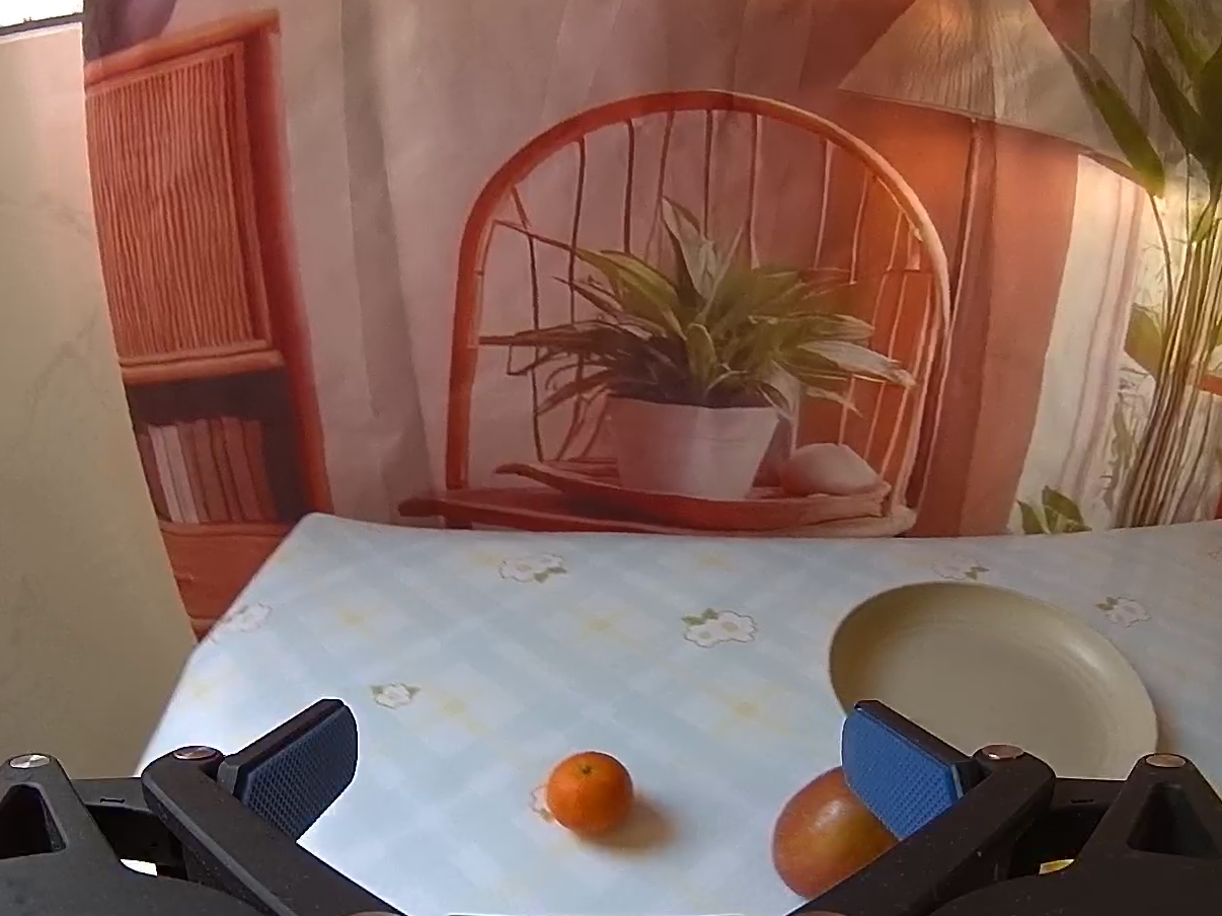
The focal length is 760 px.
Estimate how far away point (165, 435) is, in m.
0.628
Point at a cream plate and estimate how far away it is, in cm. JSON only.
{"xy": [979, 664], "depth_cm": 40.9}
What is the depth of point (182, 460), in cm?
64.1
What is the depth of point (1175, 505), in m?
0.642
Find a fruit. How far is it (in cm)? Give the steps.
Location: (591, 787)
Opposite edges: (545, 793), (632, 793)
Size in the image = 632 - 545 = 87 px
Real size ~ 3.8 cm
Distance from the camera = focal length * real size / size in the image = 760 * 3.8 / 87 = 33.2 cm
